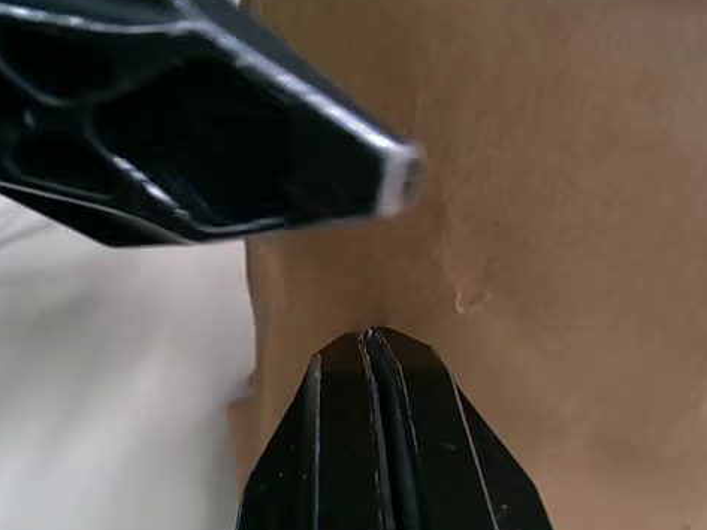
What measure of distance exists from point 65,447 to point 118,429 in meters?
0.02

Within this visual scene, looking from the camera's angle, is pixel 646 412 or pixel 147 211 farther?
pixel 646 412

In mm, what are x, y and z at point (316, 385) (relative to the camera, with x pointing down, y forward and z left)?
(15, 72, 5)

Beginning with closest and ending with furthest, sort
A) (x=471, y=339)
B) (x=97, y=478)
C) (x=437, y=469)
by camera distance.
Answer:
(x=437, y=469) → (x=471, y=339) → (x=97, y=478)

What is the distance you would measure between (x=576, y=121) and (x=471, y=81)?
0.01m

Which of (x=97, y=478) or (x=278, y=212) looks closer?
(x=278, y=212)

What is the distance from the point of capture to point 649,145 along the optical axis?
78 millimetres

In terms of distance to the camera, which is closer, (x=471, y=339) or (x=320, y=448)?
(x=320, y=448)

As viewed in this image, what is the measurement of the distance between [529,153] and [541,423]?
4.6 cm

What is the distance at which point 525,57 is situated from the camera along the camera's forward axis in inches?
2.93

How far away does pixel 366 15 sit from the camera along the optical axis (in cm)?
7.3

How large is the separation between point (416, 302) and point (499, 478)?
0.115ft

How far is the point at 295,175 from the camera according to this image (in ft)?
0.21

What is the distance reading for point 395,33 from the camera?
2.92 inches

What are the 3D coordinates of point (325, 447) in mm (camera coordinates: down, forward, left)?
(20, 63, 3)

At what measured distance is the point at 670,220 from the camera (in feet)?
0.27

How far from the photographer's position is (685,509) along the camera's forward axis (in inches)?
4.15

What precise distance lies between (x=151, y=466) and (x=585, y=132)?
0.462 feet

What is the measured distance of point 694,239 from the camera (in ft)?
0.27

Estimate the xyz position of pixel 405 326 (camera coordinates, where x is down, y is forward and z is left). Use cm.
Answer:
(1.0, 9.4, -0.8)

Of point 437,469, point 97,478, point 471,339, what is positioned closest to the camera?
point 437,469

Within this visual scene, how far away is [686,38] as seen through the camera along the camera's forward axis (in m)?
0.07

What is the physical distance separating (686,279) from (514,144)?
3.2 cm
